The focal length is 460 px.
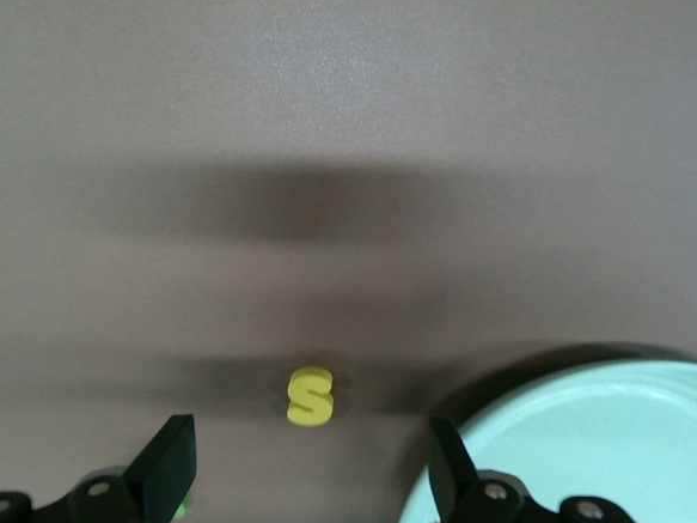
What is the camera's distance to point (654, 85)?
0.572 feet

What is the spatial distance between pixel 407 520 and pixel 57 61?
22.6 cm

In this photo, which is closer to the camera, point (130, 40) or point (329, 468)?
point (130, 40)

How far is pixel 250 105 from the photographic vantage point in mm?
176

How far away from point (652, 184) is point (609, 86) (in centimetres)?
4.3

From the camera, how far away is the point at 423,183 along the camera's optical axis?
18.3 centimetres

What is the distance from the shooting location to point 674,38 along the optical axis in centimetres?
17.1

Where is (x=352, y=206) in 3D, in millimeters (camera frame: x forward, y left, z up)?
(186, -1, 22)

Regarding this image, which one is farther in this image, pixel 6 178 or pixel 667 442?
pixel 667 442

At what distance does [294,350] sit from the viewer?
20.1cm

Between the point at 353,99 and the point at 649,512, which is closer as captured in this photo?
the point at 353,99

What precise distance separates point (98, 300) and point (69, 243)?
0.087ft

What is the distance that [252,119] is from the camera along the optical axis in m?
0.177

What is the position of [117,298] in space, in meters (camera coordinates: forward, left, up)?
(0.195, 0.098, -0.016)

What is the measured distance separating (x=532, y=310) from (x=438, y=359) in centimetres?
4.5

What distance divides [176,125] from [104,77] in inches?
1.23

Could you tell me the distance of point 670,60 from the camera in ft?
0.566

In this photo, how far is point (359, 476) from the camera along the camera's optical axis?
21.6cm

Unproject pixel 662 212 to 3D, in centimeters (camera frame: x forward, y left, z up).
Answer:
(18.6, -12.7, 2.0)

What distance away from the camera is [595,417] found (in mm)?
201

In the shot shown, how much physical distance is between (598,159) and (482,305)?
73mm
